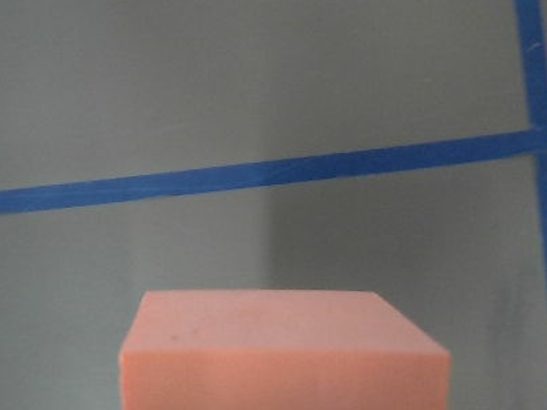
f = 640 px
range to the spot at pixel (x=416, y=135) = 10.1 inches
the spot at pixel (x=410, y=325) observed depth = 5.8 inches
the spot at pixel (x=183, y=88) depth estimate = 10.0 inches
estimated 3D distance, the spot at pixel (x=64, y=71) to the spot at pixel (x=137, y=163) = 1.9 inches
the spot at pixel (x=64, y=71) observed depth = 9.9 inches
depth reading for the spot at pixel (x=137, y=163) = 10.0 inches
